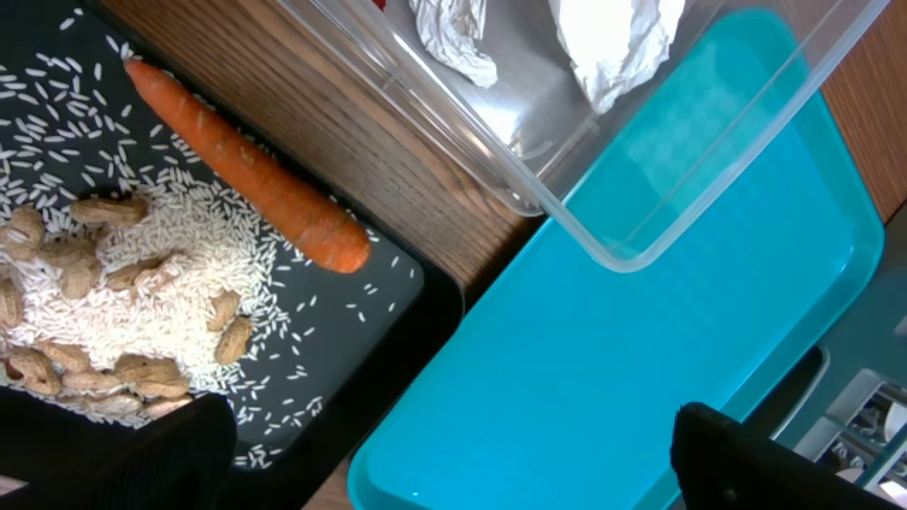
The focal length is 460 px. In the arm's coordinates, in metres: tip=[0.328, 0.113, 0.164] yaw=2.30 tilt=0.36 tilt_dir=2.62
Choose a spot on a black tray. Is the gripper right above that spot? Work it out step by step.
Black tray: pixel (363, 384)
Spot straight below the gripper: (353, 231)
Error right in the image ≈ 0.002 m
Error up in the image ≈ -0.103 m
Image right, in the arm's axes = (cos(yaw), sin(yaw)) = (cos(2.30), sin(2.30)) = (-0.666, 0.746)
Image up, in the arm's axes = (-sin(yaw), cos(yaw)) = (-0.746, -0.666)
Move = error right * image right + error up * image up = 0.002 * (-0.666, 0.746) + (-0.103) * (-0.746, -0.666) = (0.076, 0.070) m
Goal = tip + move = (0.328, 0.113) + (0.076, 0.070) = (0.404, 0.183) m
Distance to move = sqrt(0.076^2 + 0.070^2) = 0.103 m
Lined up (within 0.02 m)? 0.103 >= 0.02, so no
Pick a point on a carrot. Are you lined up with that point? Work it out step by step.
Carrot: pixel (303, 214)
Spot straight below the gripper: (353, 231)
Error right in the image ≈ -0.021 m
Error up in the image ≈ 0.009 m
Image right, in the arm's axes = (cos(yaw), sin(yaw)) = (cos(2.30), sin(2.30)) = (-0.666, 0.746)
Image up, in the arm's axes = (-sin(yaw), cos(yaw)) = (-0.746, -0.666)
Move = error right * image right + error up * image up = -0.021 * (-0.666, 0.746) + 0.009 * (-0.746, -0.666) = (0.007, -0.022) m
Goal = tip + move = (0.328, 0.113) + (0.007, -0.022) = (0.335, 0.091) m
Distance to move = sqrt(0.007^2 + (-0.022)^2) = 0.023 m
Lined up (within 0.02 m)? 0.023 >= 0.02, so no
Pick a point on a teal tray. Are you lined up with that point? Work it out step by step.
Teal tray: pixel (527, 425)
Spot straight below the gripper: (353, 231)
Error right in the image ≈ 0.120 m
Error up in the image ≈ -0.170 m
Image right, in the arm's axes = (cos(yaw), sin(yaw)) = (cos(2.30), sin(2.30)) = (-0.666, 0.746)
Image up, in the arm's axes = (-sin(yaw), cos(yaw)) = (-0.746, -0.666)
Move = error right * image right + error up * image up = 0.120 * (-0.666, 0.746) + (-0.170) * (-0.746, -0.666) = (0.047, 0.203) m
Goal = tip + move = (0.328, 0.113) + (0.047, 0.203) = (0.375, 0.316) m
Distance to move = sqrt(0.047^2 + 0.203^2) = 0.208 m
Lined up (within 0.02 m)? 0.208 >= 0.02, so no
